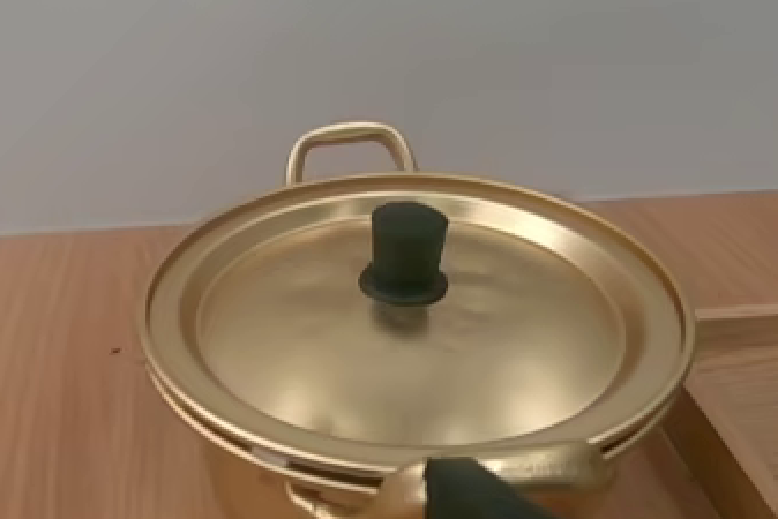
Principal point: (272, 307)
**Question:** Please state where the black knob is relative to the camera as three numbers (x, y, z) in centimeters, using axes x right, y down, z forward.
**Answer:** [3.9, -1.7, 26.9]

